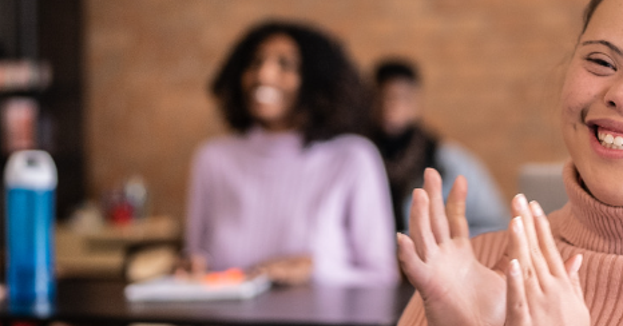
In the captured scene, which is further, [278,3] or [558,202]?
[278,3]

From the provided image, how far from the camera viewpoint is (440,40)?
494cm

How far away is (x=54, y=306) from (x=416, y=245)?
138 centimetres

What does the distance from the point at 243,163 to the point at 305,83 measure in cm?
29

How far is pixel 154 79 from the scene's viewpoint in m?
5.53

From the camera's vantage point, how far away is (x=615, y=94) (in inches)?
40.5

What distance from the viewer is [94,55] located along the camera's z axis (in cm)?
565

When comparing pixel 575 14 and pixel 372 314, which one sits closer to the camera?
pixel 372 314

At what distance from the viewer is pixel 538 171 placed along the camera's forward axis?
2241 millimetres

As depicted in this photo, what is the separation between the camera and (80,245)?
489cm

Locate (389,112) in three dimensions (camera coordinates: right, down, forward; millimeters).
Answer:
(341, -218, 4288)

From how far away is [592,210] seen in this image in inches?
42.8

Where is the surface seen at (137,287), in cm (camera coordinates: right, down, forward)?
(-39, 28, 231)

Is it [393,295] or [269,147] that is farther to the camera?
[269,147]

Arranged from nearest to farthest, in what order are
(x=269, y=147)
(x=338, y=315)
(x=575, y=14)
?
(x=338, y=315) < (x=269, y=147) < (x=575, y=14)

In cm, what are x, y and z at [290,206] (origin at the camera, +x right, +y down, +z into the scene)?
(-5, 12, 268)

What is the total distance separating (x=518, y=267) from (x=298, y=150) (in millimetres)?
1864

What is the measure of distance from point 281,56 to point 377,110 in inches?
63.0

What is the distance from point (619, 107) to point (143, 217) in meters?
4.52

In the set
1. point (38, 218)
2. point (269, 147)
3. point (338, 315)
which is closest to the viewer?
point (338, 315)

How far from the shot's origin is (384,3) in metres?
5.06

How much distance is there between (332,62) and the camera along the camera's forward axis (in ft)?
9.35

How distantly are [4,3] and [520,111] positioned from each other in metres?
2.81
